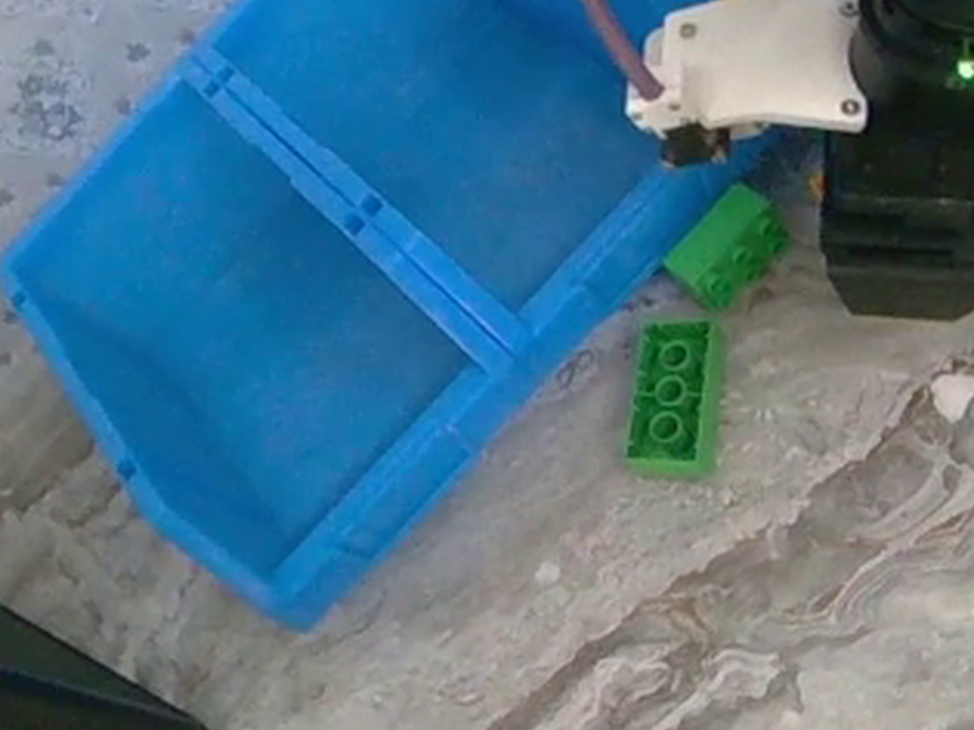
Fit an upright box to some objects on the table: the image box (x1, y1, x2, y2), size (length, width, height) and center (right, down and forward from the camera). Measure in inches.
green toy brick: [628, 322, 724, 479]; [2.6, 1.4, 0.9]; [3.2, 0.6, 20.6] in

